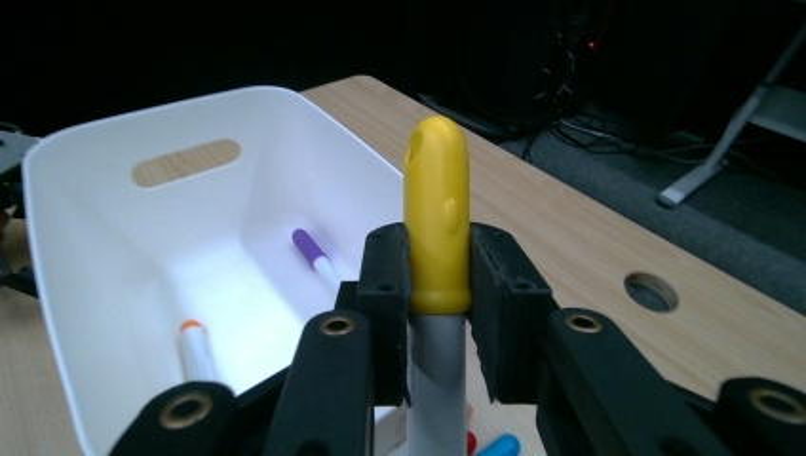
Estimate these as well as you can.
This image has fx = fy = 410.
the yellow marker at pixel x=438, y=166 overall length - 5 centimetres.
